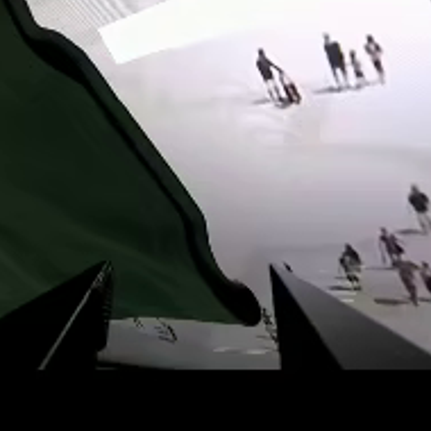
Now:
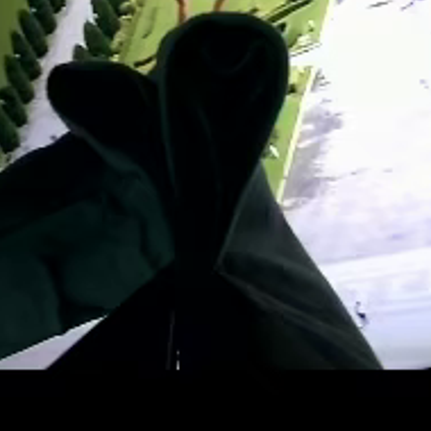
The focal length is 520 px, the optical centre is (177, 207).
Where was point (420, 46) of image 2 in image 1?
out of view
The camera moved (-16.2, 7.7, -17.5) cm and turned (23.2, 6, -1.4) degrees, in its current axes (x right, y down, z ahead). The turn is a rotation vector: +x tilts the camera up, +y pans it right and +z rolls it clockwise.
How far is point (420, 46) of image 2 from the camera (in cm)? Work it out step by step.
Match in image 1: out of view, so can't triangulate
Depth by eye: about 35.8 cm
